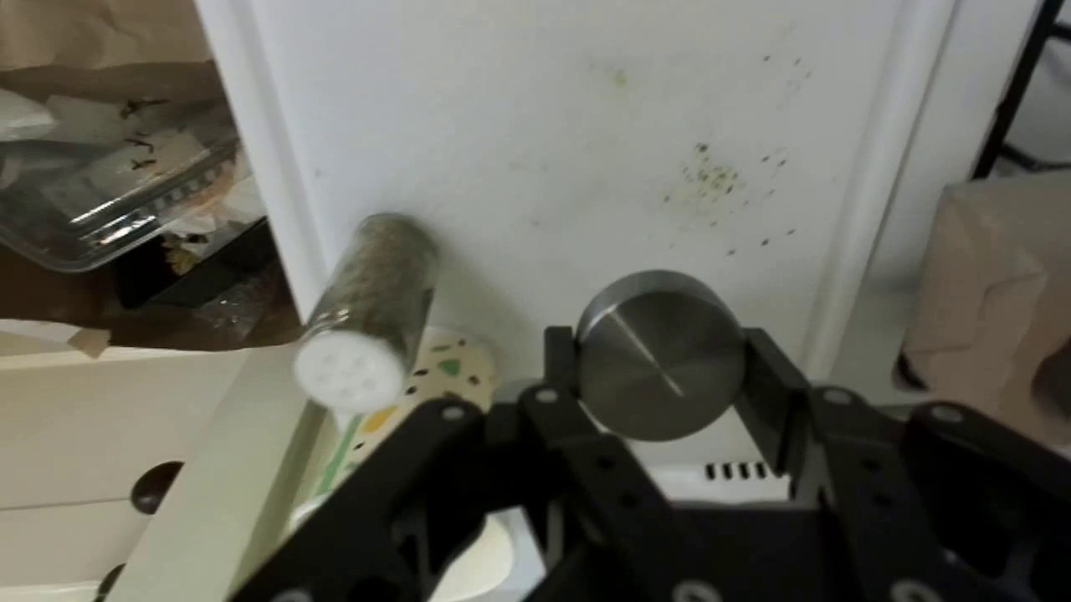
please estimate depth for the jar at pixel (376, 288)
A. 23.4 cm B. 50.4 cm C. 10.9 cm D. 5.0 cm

A

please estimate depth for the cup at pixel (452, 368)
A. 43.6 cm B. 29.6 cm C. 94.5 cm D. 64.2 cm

B

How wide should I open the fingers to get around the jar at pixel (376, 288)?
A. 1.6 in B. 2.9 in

A

